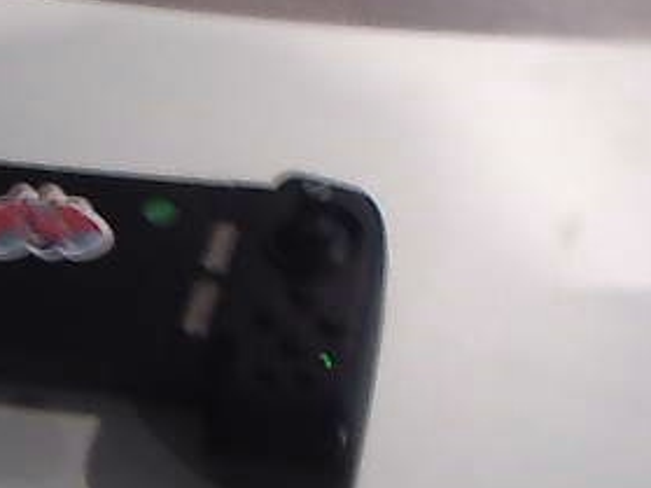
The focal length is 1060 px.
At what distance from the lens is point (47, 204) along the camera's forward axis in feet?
1.13

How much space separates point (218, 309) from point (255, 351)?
2.3 cm

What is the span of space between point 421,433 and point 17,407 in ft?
0.40

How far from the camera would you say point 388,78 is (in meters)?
0.43

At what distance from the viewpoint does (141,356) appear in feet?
0.98

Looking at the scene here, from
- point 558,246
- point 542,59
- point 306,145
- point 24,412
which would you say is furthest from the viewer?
point 542,59

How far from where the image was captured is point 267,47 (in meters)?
0.45

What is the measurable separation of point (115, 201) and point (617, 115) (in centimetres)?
19.5

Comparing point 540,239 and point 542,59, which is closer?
point 540,239

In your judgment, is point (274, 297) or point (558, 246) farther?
point (558, 246)

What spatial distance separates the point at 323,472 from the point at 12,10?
0.976ft

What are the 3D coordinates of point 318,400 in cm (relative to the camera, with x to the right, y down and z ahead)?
(-0.2, 4.0, 27.2)

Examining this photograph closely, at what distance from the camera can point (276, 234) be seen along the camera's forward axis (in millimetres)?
316

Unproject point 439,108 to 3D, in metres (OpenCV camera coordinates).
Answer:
(0.045, -0.053, 0.417)

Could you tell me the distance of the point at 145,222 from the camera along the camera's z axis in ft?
1.10

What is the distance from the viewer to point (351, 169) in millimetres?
395

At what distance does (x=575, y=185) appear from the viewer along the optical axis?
15.12 inches

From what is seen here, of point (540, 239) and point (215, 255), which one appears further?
point (540, 239)

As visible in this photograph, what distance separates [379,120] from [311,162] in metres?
0.04

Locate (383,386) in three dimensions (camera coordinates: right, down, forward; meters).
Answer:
(0.018, 0.044, 0.325)

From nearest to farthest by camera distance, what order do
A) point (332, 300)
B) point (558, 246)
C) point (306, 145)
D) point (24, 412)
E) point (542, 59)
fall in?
point (332, 300) → point (24, 412) → point (558, 246) → point (306, 145) → point (542, 59)

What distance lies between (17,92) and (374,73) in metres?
0.15

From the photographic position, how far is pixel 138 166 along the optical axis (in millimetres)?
400
